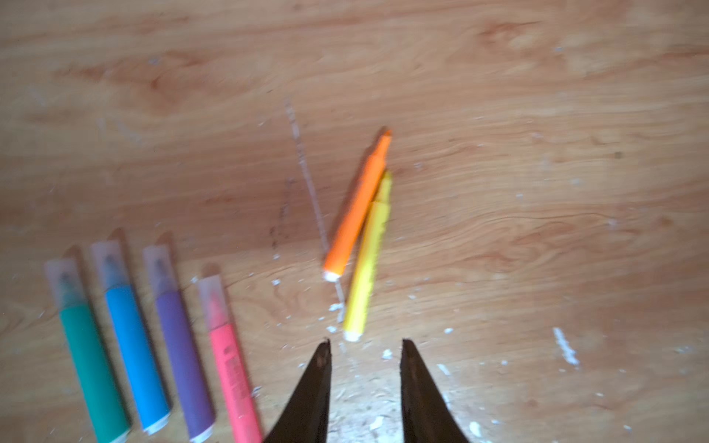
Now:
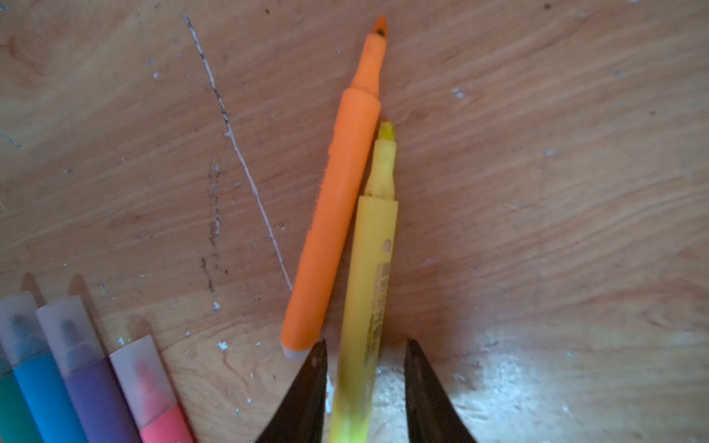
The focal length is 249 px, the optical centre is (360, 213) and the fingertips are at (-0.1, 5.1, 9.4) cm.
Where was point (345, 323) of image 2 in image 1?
[360, 262]
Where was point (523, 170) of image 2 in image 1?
[441, 201]
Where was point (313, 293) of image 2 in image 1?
[345, 246]
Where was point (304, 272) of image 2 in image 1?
[342, 235]
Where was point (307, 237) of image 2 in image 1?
[342, 219]
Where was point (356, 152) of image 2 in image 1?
[374, 182]
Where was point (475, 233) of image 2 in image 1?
[421, 226]
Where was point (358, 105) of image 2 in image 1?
[377, 162]
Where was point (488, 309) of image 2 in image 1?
[425, 262]
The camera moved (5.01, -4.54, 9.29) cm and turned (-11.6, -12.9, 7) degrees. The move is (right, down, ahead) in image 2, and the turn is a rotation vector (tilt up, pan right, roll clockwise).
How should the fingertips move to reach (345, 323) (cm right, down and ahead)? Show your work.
Same point in image 1: (360, 262)
Lens distortion: small
Corrected for the turn = (360, 262) rotated by (11.6, 12.9, -7) degrees = (420, 208)
Disparity in y = 208 - 323 = -115 px
Pixels from centre = 208 - 213 = -5 px
Depth = (focal length × move down - pixels from centre × move ahead) / disparity = (249 × (-4.54) - (-5) × 9.29) / (-115) = (-1130.46 - (-46.45)) / (-115) = -1084.01 / (-115) = 9.4 cm
Right of the camera ≈ -0.6 cm
Down from the camera ≈ 3.9 cm
From the fingertips = (right, down, depth) - fingertips = (-0.6, 3.9, 9.4) - (-0.1, 5.1, 9.4) = (-0.5, -1.2, 0.0) cm
Between the fingers? maybe
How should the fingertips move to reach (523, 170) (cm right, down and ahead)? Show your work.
Same point in image 1: (441, 201)
Lens distortion: small
Corrected for the turn = (441, 201) rotated by (11.6, 12.9, -7) degrees = (508, 130)
Disparity in y = 130 - 170 = -40 px
Pixels from centre = 130 - 213 = -83 px
Depth = (focal length × move down - pixels from centre × move ahead) / disparity = (249 × (-4.54) - (-83) × 9.29) / (-40) = (-1130.46 - (-771.07)) / (-40) = -359.39 / (-40) = 9.0 cm
Right of the camera ≈ 5.9 cm
Down from the camera ≈ -1.4 cm
From the fingertips = (right, down, depth) - fingertips = (5.9, -1.4, 9.0) - (-0.1, 5.1, 9.4) = (6.0, -6.5, -0.4) cm
Between the fingers? no
